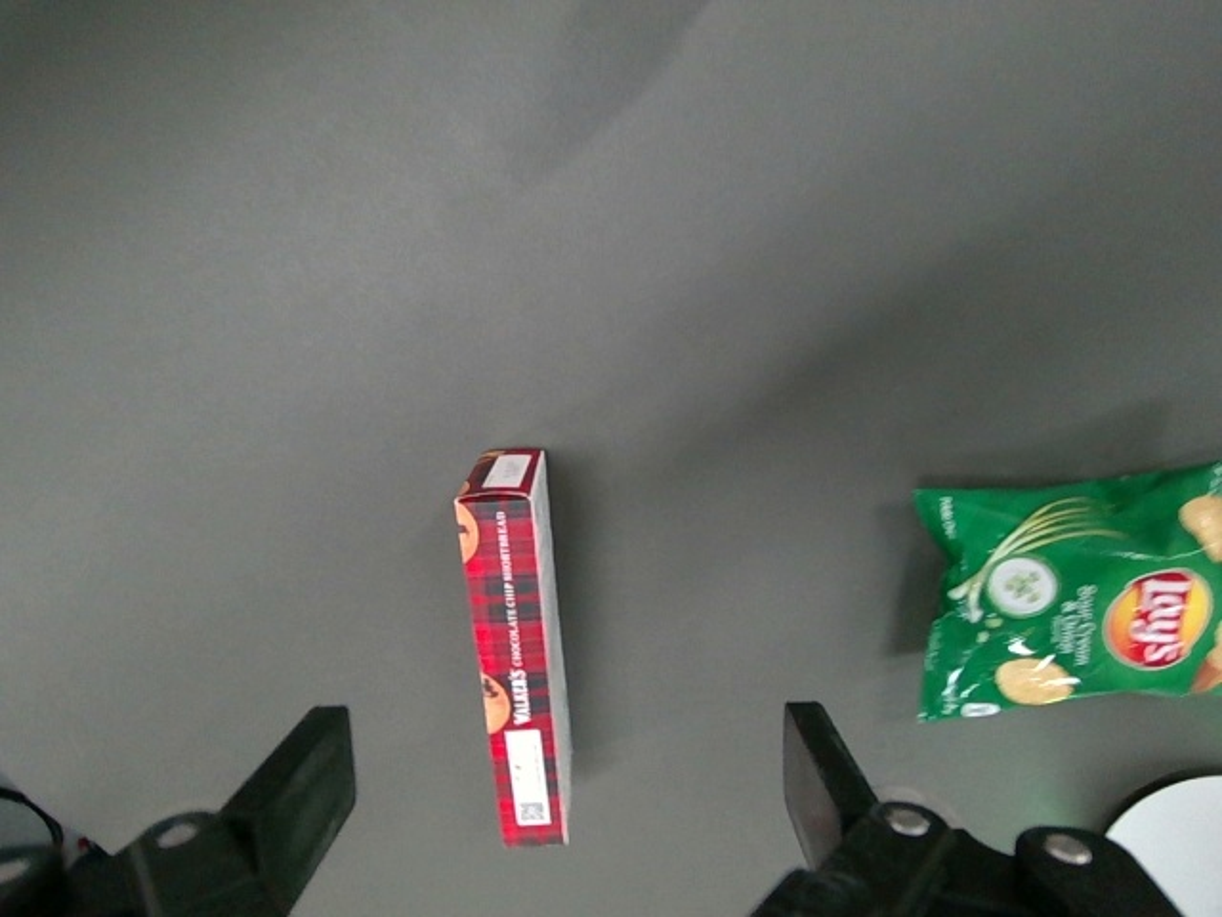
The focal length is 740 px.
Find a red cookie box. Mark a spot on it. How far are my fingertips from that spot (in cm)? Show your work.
Where the fingertips would meet: at (561, 705), depth ≈ 16.3 cm
Red cookie box: at (516, 650), depth ≈ 41.1 cm
Forward = object depth - fingertip depth = 41.1 - 16.3 = 24.8 cm
Right of the fingertips ≈ -4.4 cm
Down from the fingertips ≈ 4.9 cm
Distance = √(forward² + right² + down²) = √(24.8² + (-4.4)² + 4.9²) = 25.7 cm
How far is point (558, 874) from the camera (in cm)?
57.7
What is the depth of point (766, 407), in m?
0.45
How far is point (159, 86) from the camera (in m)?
0.40
